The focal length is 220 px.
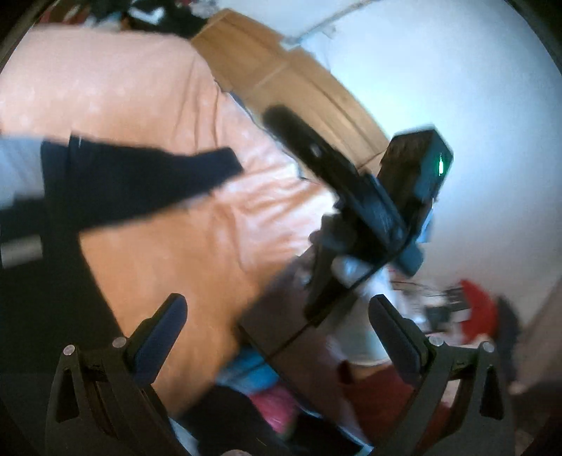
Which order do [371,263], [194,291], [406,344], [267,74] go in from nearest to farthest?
[406,344] < [371,263] < [194,291] < [267,74]

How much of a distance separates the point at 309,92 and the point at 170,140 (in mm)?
666

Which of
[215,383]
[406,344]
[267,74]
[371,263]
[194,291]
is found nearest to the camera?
[406,344]

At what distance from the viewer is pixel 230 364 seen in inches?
10.76

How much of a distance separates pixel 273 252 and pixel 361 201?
1.192ft

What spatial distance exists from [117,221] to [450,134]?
1.097 m

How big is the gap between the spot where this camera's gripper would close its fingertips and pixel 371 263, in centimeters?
6.8

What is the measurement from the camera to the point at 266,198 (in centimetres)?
53.9

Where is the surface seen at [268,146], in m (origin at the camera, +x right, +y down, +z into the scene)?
(-0.031, -0.256, 0.608)

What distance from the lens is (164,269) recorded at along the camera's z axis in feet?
0.912

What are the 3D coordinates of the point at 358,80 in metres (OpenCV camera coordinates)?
(0.337, -0.645, 0.701)

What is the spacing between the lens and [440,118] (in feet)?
1.996

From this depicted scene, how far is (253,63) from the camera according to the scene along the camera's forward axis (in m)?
0.837

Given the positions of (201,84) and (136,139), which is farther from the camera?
(201,84)

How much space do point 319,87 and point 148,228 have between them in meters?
0.889

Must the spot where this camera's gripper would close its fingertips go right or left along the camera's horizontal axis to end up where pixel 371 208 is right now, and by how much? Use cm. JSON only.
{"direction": "right", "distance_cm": 5.6}

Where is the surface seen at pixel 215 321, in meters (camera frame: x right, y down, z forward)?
(-0.095, 0.135, 0.293)

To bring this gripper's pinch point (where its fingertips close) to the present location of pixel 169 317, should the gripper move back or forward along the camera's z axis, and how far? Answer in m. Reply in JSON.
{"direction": "back", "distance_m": 0.048}

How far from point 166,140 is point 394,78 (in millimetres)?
892

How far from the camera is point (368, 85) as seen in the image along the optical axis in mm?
691

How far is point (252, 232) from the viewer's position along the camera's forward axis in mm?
461

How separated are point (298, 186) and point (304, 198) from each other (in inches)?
1.92

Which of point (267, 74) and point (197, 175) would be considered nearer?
point (197, 175)

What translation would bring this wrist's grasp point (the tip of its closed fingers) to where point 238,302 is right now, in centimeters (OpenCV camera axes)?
(-6.8, 8.5, 21.6)

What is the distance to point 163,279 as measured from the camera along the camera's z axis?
267mm

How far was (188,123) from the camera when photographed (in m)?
0.512

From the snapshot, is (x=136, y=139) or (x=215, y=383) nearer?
(x=215, y=383)
